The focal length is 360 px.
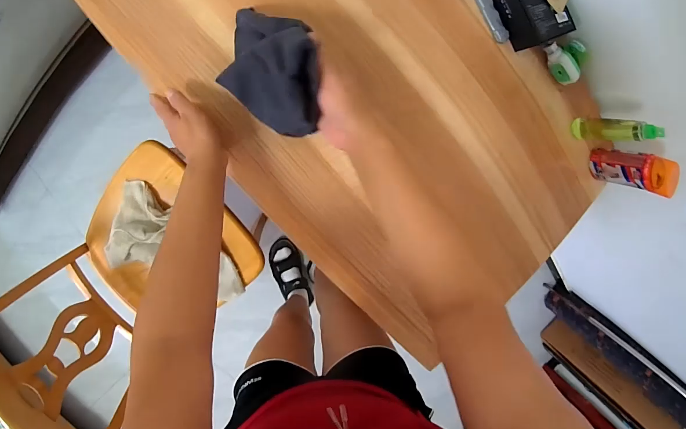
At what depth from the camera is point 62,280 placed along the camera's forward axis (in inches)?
67.72

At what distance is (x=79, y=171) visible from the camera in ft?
3.808

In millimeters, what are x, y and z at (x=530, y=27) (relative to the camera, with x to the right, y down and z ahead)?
(296, -285, 442)

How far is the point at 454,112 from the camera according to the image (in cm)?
51.3

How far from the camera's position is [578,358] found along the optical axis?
1.285m

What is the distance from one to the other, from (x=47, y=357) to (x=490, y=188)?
931 millimetres

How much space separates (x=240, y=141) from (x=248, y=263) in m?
0.430

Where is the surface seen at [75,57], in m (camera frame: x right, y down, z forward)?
(-0.907, -0.526, 0.867)

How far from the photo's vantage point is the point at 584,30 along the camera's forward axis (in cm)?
46.6

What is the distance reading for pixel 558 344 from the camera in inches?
56.25

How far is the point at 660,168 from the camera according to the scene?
1.399 feet

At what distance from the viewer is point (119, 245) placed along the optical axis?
0.741 metres

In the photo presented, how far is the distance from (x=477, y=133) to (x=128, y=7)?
58.4 centimetres

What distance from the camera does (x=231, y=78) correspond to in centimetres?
37.5

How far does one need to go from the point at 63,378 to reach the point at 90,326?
0.182 metres

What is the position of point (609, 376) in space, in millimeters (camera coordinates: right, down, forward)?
(1177, 722, 1118)
